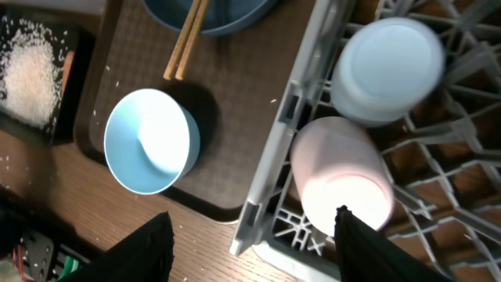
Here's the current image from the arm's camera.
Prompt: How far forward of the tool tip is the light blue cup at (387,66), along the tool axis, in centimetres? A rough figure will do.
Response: around 8 cm

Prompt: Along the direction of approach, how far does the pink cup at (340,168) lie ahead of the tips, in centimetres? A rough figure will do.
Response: around 7 cm

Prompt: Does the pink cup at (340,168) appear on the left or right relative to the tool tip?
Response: right

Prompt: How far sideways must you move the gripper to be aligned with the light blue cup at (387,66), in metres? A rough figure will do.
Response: right: 0.08 m

